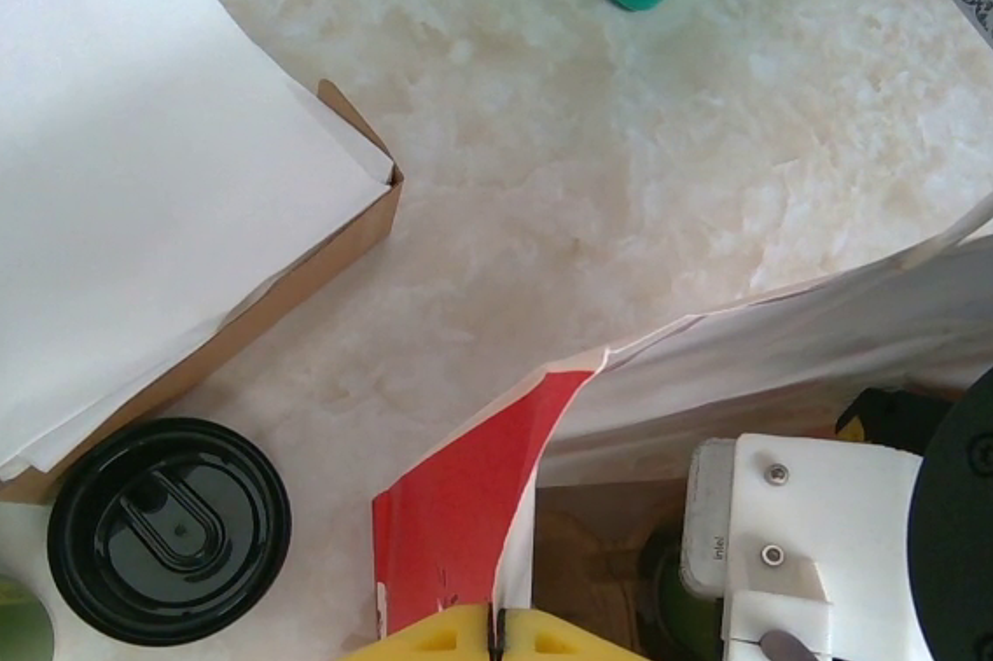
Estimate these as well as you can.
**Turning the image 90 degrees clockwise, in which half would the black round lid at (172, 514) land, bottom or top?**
Top.

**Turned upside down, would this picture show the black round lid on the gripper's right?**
Yes.

